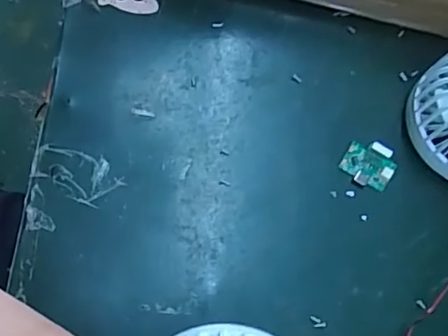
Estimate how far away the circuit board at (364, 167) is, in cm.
33.0
